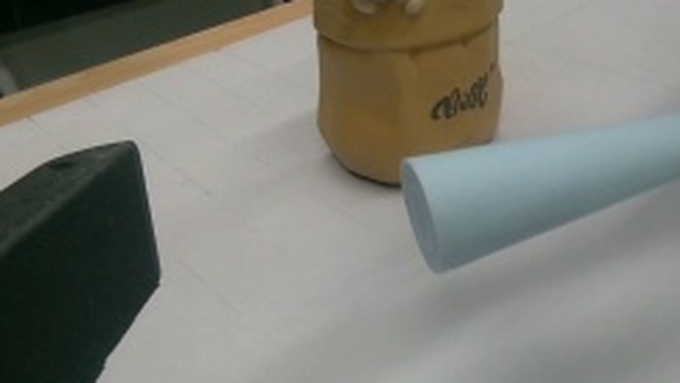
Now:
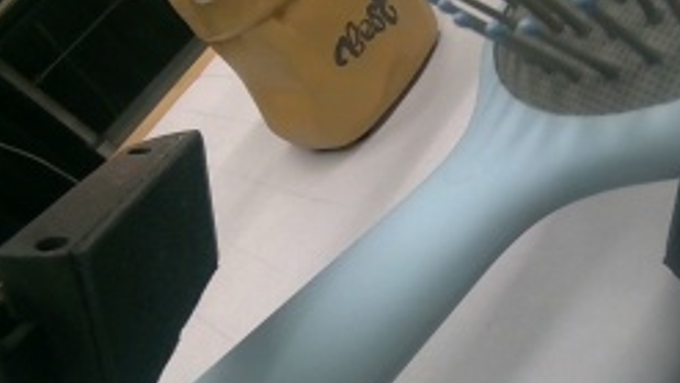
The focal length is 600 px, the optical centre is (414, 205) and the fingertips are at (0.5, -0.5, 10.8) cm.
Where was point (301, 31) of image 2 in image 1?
[421, 75]
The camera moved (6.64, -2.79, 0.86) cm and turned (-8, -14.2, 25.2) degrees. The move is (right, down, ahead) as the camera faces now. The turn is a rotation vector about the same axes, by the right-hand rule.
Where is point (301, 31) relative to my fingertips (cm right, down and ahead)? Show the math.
Match in image 1: (421, 75)
Lens distortion: small
With the camera's turn undone = (421, 75) rotated by (8, 14.2, -25.2) degrees = (492, -41)
Disparity in x = 492 - 301 = 191 px
Pixels from centre = 492 - 414 = 78 px
Depth = (focal length × move right - pixels from centre × move ahead) / disparity = (600 × 6.64 - 78 × 0.86) / 191 = (3984 - 67.08) / 191 = 3916.92 / 191 = 20.5 cm
Right of the camera = (x - centre x) × depth / focal length = (301 - 414) × 20.5 / 600 = -3.9 cm
Down from the camera = (y - centre y) × depth / focal length = (31 - 205) × 20.5 / 600 = -5.9 cm
From the fingertips = (right, down, depth) - fingertips = (-3.9, -5.9, 20.5) - (0.5, -0.5, 10.8) = (-4.4, -5.4, 9.7) cm
Would closing now pinch that exact spot? no
